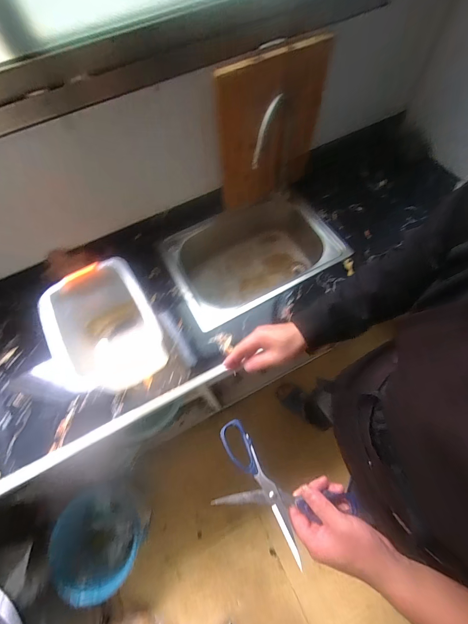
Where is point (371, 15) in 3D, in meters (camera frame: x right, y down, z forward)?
(0.252, -0.543, 0.536)

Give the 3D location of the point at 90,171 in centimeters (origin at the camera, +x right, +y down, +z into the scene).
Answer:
(-31.4, -30.6, 63.9)

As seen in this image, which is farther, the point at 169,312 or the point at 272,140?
the point at 169,312

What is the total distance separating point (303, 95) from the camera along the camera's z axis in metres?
0.584

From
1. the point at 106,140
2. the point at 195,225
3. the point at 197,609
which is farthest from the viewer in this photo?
the point at 197,609

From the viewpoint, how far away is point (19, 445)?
628 millimetres

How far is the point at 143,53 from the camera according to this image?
0.456m

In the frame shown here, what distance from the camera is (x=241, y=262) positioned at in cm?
93.4

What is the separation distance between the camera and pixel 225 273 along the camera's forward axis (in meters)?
0.917

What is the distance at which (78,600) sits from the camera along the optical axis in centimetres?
80.3

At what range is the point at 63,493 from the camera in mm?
996

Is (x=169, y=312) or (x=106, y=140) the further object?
(x=169, y=312)

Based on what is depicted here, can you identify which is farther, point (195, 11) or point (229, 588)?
point (229, 588)

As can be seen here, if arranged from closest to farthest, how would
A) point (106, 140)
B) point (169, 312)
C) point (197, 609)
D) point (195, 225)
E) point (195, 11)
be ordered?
point (195, 11)
point (106, 140)
point (169, 312)
point (195, 225)
point (197, 609)

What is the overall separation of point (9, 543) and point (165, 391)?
72.6cm

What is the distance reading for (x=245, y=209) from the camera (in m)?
0.840

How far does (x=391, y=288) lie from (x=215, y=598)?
1.247m

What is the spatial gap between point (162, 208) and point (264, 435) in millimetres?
974

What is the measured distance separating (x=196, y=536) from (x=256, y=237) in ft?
3.692

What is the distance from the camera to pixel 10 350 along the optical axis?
0.722m

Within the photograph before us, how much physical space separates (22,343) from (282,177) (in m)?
0.783

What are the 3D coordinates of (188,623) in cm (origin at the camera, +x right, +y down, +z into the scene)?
(-15.5, 105.6, 98.9)

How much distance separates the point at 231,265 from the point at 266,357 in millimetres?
521
